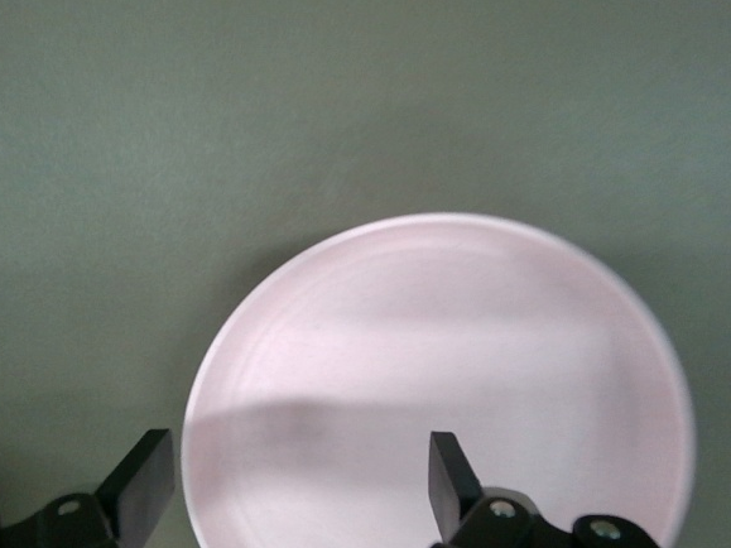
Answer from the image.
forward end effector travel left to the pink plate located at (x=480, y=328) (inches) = 2.1
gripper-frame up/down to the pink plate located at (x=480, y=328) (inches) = 1.4 up
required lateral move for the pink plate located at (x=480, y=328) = right
